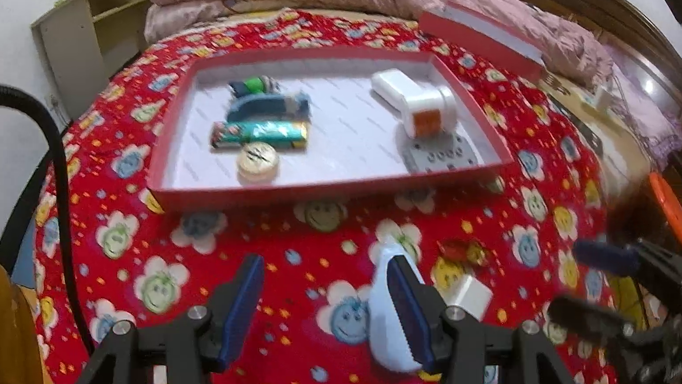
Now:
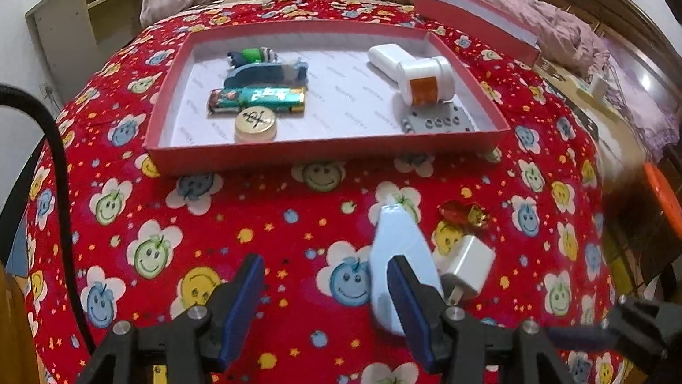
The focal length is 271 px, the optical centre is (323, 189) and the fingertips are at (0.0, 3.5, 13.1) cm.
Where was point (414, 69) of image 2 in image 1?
[417, 102]
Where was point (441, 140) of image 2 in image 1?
[443, 176]
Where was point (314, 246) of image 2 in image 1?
[315, 286]
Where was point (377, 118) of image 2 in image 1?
[379, 151]
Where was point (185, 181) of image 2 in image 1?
[190, 219]
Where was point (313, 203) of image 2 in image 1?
[314, 243]
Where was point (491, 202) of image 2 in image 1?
[492, 236]
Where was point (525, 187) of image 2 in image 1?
[527, 217]
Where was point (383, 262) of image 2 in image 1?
[382, 295]
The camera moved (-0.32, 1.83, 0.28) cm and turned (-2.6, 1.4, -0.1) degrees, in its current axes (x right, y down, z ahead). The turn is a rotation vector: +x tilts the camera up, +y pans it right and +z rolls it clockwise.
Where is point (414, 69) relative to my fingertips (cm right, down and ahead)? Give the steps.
In image 1: (417, 102)
Lens distortion: too large to triangulate
Depth ≈ 19.5 cm
Right of the camera ≈ 7.4 cm
Down from the camera ≈ -9.7 cm
From the fingertips = (right, down, depth) - fingertips = (7.4, -9.7, 19.5) - (0.0, 3.5, 13.1) = (7.4, -13.2, 6.4) cm
Between the fingers? no
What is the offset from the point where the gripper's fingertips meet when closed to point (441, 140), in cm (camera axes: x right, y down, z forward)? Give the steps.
In image 1: (443, 176)
Lens distortion: too large to triangulate
Depth ≈ 18.0 cm
Right of the camera ≈ 8.5 cm
Down from the camera ≈ -3.5 cm
From the fingertips = (right, down, depth) - fingertips = (8.5, -3.5, 18.0) - (0.0, 3.5, 13.1) = (8.5, -7.0, 4.9) cm
Between the fingers? no
